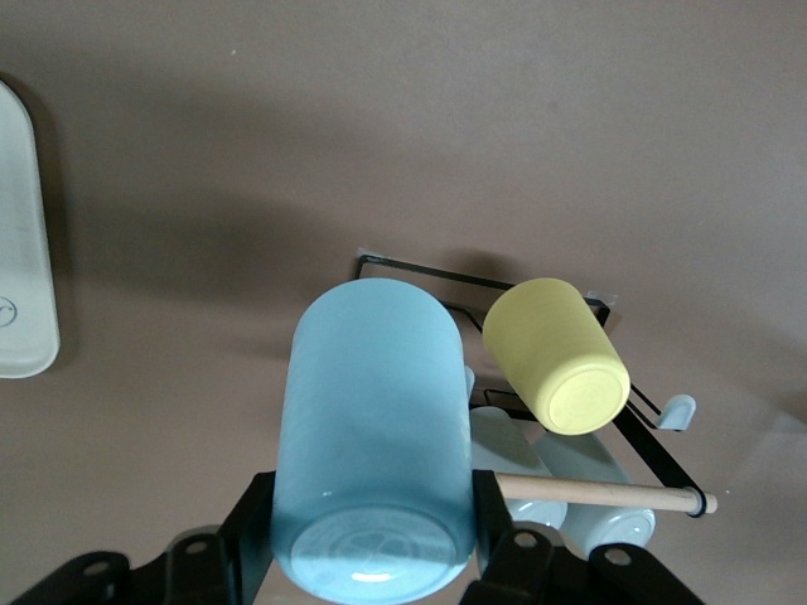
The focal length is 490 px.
1. Viewing this image upside down (turned, not mirrored), which side of the light blue cup at (373, 509) is the yellow cup at (550, 347) on, left or right? Answer in JSON.
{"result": "left"}
2. In this photo, which edge of the light blue cup at (373, 509) faces toward the yellow cup at (550, 347): left or right? Answer in JSON.
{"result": "right"}
3. Suppose a radar at the camera lens pinged once. Would the echo off the yellow cup at (550, 347) arrive before the echo off the light blue cup at (373, 509)? Answer in JSON.
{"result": "no"}
4. Would the yellow cup at (550, 347) need a longer hook than the light blue cup at (373, 509) to pull it in to the camera? Answer in JSON.
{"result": "yes"}
